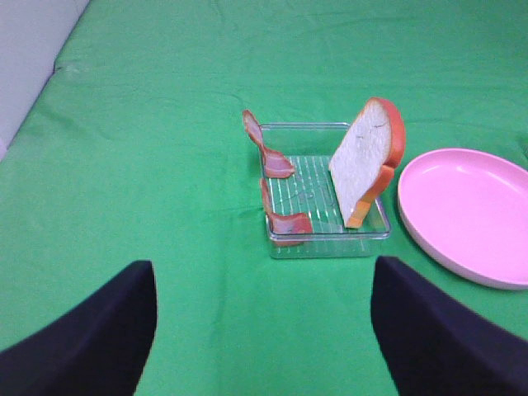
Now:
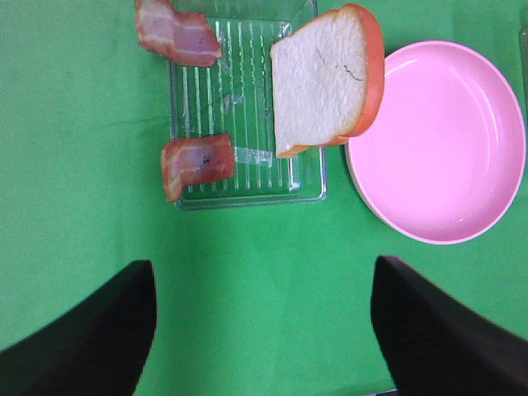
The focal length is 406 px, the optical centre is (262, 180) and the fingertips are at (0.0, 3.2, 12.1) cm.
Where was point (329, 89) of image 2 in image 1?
[369, 146]
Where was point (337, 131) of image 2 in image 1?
[381, 162]
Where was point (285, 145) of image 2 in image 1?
[349, 211]
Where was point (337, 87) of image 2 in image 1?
[374, 140]
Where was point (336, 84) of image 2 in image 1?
[372, 140]
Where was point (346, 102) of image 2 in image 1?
[381, 142]
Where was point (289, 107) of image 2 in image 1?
[347, 185]
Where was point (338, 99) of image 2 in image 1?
[376, 145]
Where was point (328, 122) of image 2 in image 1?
[374, 164]
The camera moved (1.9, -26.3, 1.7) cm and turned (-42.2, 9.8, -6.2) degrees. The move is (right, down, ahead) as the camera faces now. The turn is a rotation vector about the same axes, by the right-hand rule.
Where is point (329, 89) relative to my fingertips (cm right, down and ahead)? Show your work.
Same point in image 1: (369, 146)
Lens distortion: small
With the camera's turn undone = (369, 146) rotated by (42.2, -9.8, 6.2) degrees = (349, -228)
Disparity in y = -228 - 89 = -317 px
Pixels from centre = -228 - 180 = -408 px
Depth = (focal length · move down - pixels from centre · move ahead) / disparity = (406 · (-26.3) - (-408) · 1.7) / (-317) = (-10677.8 - (-693.6)) / (-317) = -9984.2 / (-317) = 31.5 cm
Right of the camera = (x - centre x) · depth / focal length = (329 - 262) · 31.5 / 406 = 5.2 cm
Down from the camera = (y - centre y) · depth / focal length = (89 - 180) · 31.5 / 406 = -7.1 cm
From the fingertips = (right, down, depth) - fingertips = (5.2, -7.1, 31.5) - (0.0, 3.2, 12.1) = (5.2, -10.3, 19.4) cm
Between the fingers? no
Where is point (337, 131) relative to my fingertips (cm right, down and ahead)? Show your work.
Same point in image 1: (381, 162)
Lens distortion: small
With the camera's turn undone = (381, 162) rotated by (42.2, -9.8, 6.2) degrees = (357, -195)
Disparity in y = -195 - 131 = -326 px
Pixels from centre = -195 - 180 = -375 px
Depth = (focal length · move down - pixels from centre · move ahead) / disparity = (406 · (-26.3) - (-375) · 1.7) / (-326) = (-10677.8 - (-637.5)) / (-326) = -10040.3 / (-326) = 30.8 cm
Right of the camera = (x - centre x) · depth / focal length = (337 - 262) · 30.8 / 406 = 5.7 cm
Down from the camera = (y - centre y) · depth / focal length = (131 - 180) · 30.8 / 406 = -3.7 cm
From the fingertips = (right, down, depth) - fingertips = (5.7, -3.7, 30.8) - (0.0, 3.2, 12.1) = (5.7, -6.9, 18.7) cm
Between the fingers? no
